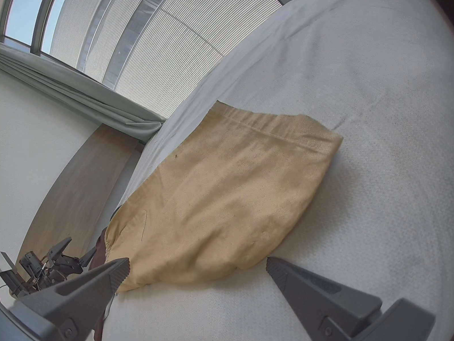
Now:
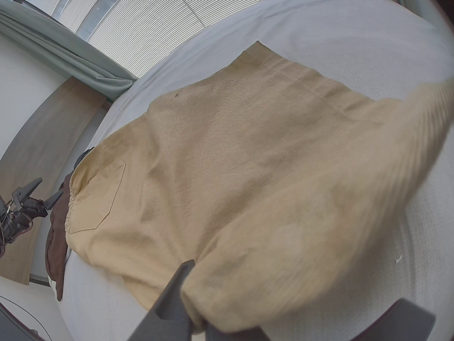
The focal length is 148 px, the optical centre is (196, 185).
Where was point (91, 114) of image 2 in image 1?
[125, 159]
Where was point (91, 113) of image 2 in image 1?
[125, 157]
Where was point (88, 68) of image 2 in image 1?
[117, 115]
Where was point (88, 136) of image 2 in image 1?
[124, 180]
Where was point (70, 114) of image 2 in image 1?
[105, 160]
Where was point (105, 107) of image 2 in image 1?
[138, 149]
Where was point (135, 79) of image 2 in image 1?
[163, 121]
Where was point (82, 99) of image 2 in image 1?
[116, 144]
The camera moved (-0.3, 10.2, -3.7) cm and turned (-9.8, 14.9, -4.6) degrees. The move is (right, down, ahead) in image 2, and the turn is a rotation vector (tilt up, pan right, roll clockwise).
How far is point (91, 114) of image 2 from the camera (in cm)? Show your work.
Match in image 1: (125, 159)
Lens distortion: too large to triangulate
Estimated depth ≈ 96.9 cm
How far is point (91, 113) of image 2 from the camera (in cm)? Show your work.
Match in image 1: (125, 157)
Lens distortion: too large to triangulate
Estimated depth ≈ 97.0 cm
